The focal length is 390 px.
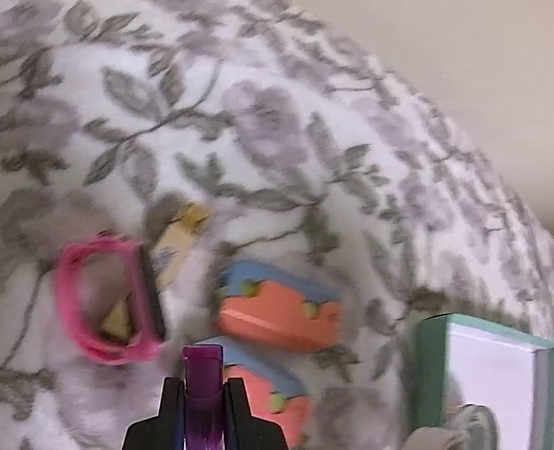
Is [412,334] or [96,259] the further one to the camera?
[412,334]

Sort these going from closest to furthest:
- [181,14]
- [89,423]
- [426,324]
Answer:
[89,423]
[426,324]
[181,14]

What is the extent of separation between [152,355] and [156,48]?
21.6cm

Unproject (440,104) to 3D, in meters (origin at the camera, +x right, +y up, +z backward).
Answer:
(0.195, 0.144, -0.412)

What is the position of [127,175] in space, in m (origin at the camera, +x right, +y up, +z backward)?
(-0.083, 0.030, -0.207)

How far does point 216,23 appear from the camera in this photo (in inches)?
11.60

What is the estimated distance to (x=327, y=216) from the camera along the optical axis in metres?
0.264

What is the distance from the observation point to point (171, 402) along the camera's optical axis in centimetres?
9.4

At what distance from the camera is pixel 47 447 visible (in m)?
0.135

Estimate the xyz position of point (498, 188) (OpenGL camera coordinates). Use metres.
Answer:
(0.274, 0.055, -0.421)

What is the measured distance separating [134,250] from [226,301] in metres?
0.054

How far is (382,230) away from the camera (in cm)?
28.5

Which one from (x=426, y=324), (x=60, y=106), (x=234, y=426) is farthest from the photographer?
(x=426, y=324)

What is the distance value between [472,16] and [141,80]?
1.092 ft

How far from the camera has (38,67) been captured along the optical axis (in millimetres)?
207

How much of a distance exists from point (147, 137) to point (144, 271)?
0.332 ft

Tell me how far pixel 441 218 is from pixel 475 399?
0.523ft

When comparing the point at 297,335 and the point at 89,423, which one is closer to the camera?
the point at 89,423

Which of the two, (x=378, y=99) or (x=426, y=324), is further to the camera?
(x=378, y=99)

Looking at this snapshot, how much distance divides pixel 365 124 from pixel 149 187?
196mm

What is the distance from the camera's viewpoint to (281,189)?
9.98 inches

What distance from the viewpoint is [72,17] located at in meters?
0.236

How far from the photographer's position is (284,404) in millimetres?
182
